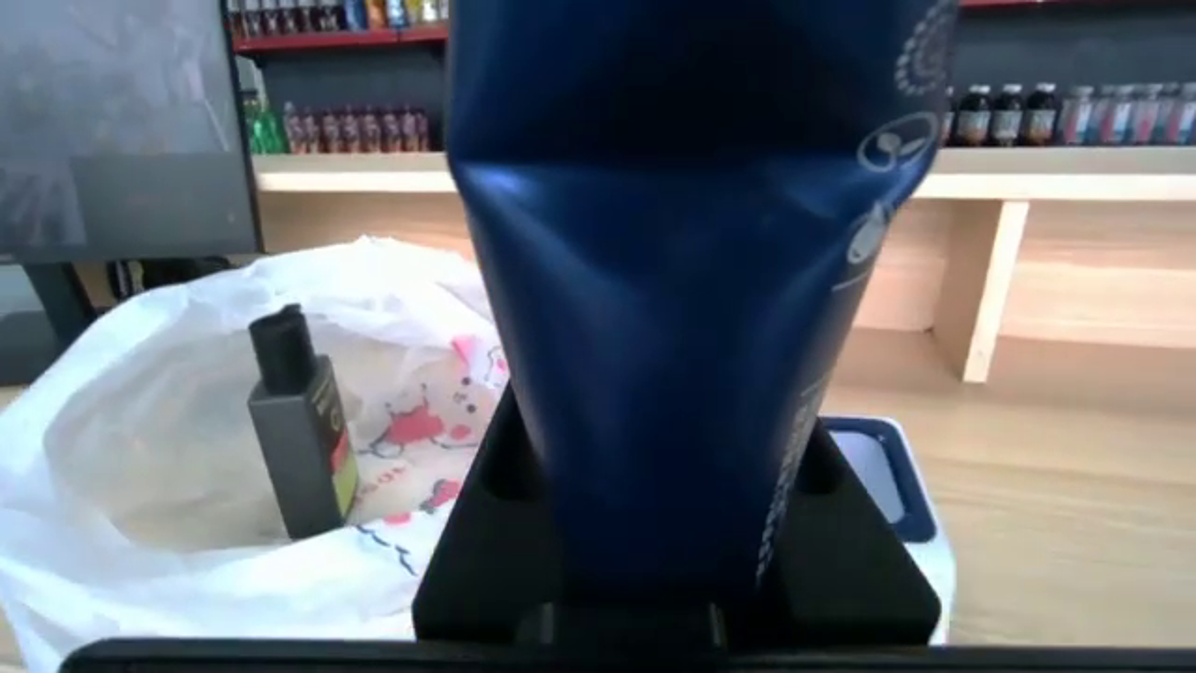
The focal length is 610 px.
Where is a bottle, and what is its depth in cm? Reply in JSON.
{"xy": [296, 412], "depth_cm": 34.4}
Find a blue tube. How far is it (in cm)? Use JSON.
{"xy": [692, 146], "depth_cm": 4.5}
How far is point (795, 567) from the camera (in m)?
0.070
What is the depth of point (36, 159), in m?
0.588
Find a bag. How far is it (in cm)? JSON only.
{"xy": [146, 550], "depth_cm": 31.2}
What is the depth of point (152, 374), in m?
0.367
